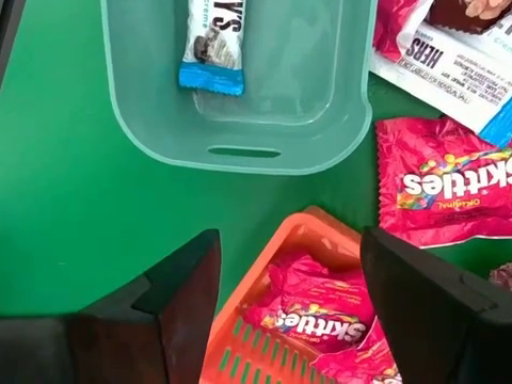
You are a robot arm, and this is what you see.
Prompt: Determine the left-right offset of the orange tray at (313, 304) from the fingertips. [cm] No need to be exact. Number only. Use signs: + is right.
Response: 2

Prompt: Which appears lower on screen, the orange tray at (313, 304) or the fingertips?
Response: the orange tray at (313, 304)

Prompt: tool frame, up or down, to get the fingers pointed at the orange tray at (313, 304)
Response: down

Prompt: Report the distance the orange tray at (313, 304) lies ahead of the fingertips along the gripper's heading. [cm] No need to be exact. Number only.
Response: 7

